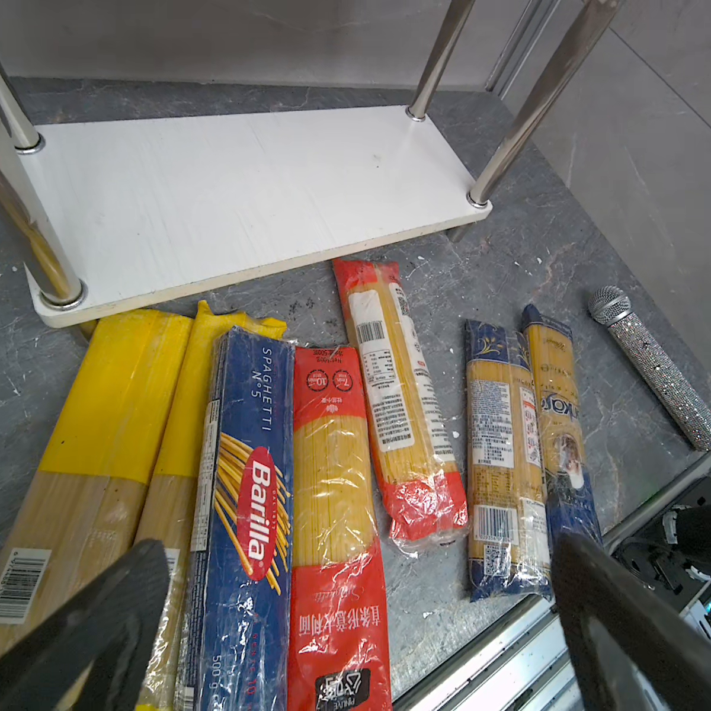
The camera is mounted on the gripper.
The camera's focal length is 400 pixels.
Were the Barilla pack at [249, 492] dragged directly away from the gripper, would it drift left or right in this view? Answer: Left
Bucketing x into two bins where bin 0 is the left half, which does the part of the blue-ended bag at [502, 455] fall in, column 1 or column 0? Answer: Column 1
